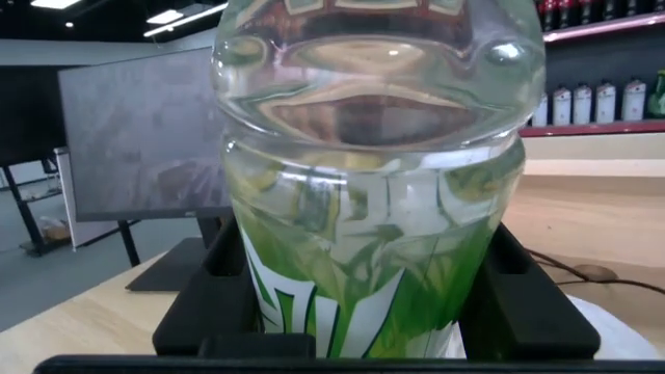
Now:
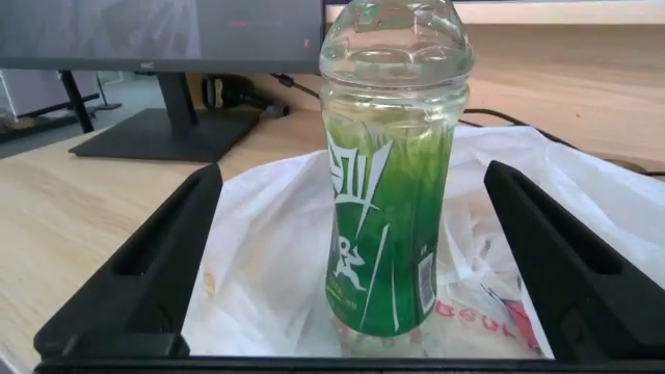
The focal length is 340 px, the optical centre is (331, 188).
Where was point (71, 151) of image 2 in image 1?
[127, 287]
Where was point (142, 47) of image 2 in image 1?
[187, 199]
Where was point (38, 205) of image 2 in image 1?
[101, 341]
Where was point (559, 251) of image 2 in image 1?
on the gripper
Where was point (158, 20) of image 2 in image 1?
[199, 179]
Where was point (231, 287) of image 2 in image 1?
out of view
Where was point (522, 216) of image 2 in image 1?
on the gripper
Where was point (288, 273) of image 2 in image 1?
out of view
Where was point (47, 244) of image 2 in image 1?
out of view
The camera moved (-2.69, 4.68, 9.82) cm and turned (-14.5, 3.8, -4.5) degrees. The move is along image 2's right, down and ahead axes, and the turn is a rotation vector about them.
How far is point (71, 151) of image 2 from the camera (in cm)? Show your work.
In image 1: (127, 287)
Lens distortion: small
Without the rotation = (127, 287) rotated by (14.5, -3.8, 4.5) degrees = (99, 184)
Parallax in y = 184 − 151 = 33 px
Pixels from centre = 184 − 188 = -4 px
Depth = (focal length × move down − pixels from centre × move ahead) / parallax = (340 × 4.68 − (-4) × 9.82) / 33 = (1591.2 − (-39.28)) / 33 = 1630.48 / 33 = 49.4 cm
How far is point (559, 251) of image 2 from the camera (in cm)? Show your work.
In image 1: it moves with the camera, so can't triangulate
Depth ≈ 8.2 cm
